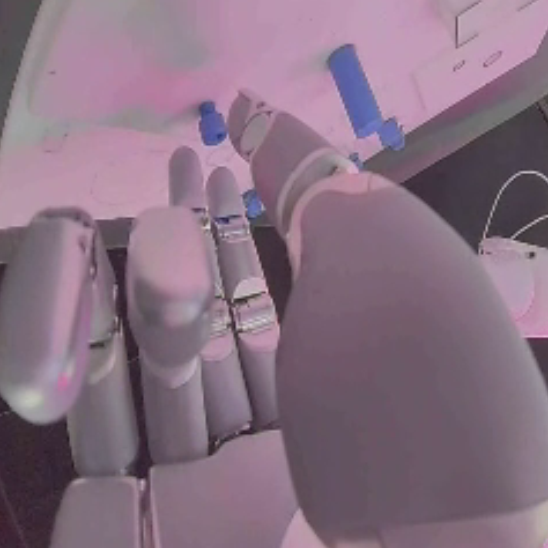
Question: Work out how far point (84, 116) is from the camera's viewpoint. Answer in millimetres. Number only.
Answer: 124

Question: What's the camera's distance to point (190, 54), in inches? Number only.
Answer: 4.7

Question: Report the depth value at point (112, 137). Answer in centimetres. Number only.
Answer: 15.8

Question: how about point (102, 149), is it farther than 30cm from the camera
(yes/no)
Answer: No.

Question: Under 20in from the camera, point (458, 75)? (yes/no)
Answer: Yes.

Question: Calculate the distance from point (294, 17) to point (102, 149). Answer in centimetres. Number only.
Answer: 12.2

